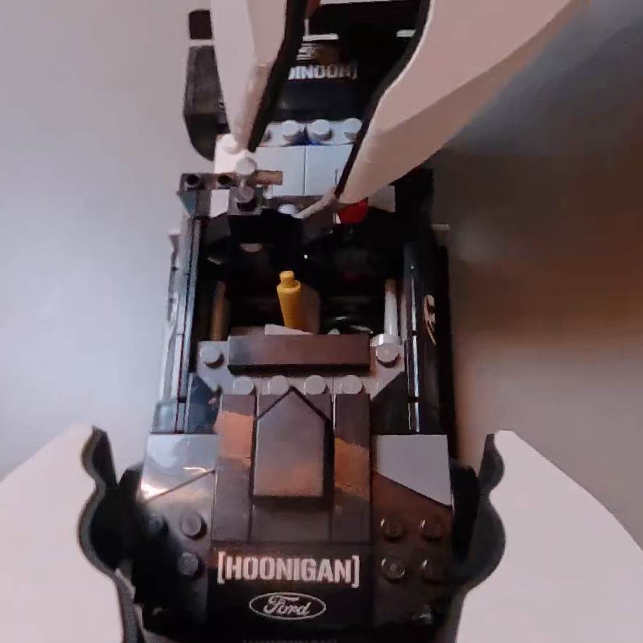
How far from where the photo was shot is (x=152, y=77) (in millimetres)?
218

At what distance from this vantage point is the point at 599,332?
163 millimetres

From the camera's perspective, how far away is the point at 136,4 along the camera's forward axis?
0.236m

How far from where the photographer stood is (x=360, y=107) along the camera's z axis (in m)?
0.171

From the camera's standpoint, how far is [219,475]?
0.372ft

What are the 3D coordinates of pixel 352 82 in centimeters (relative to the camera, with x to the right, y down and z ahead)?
(0.8, -5.8, 17.4)

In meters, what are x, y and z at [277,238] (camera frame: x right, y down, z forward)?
(-0.011, -0.017, 0.151)

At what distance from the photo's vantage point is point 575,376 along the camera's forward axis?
0.157 metres

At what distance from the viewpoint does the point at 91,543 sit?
0.084 meters

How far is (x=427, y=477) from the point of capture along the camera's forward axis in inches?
4.57
